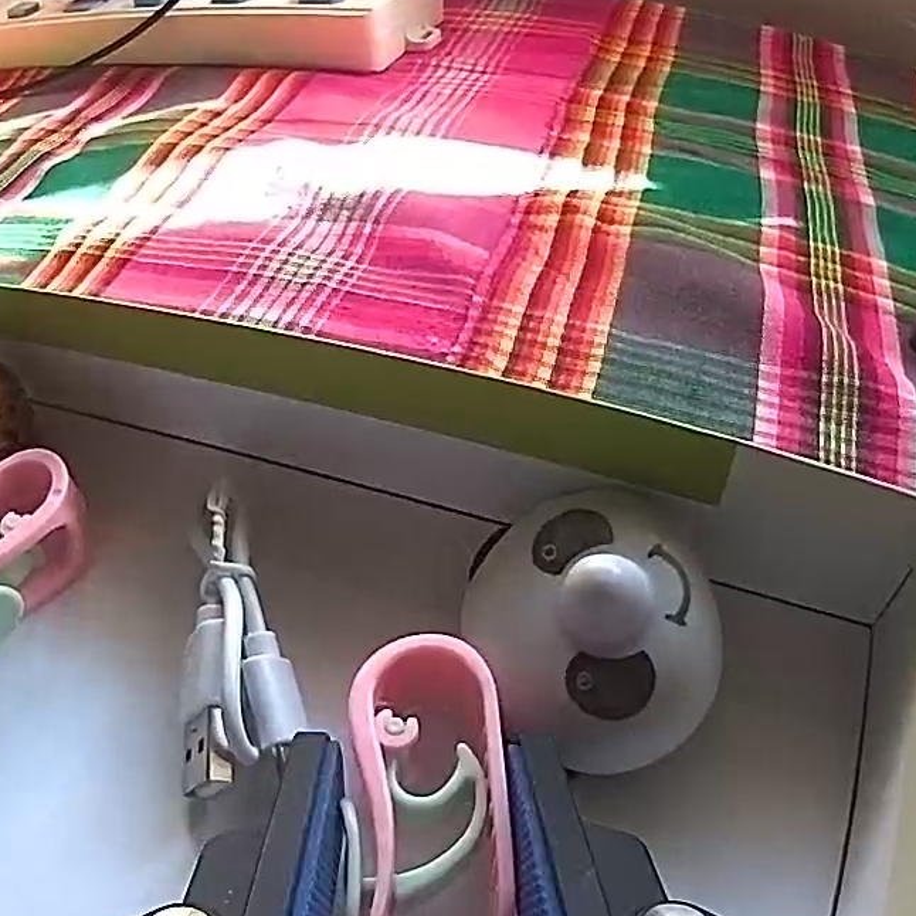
- Planning a pinch grasp: is the small white round toy narrower than the 46 millimetres finger gap? Yes or no?
= Yes
- I'm trying to tell which is farther from the camera, the pink clip seen at (423, 694) or the white power strip.
= white power strip
- the depth at the small white round toy (millimetres)?
= 122
- how far apart the white power strip seen at (352, 16) and the small white round toy seen at (589, 610)
(in millimetres)
= 263
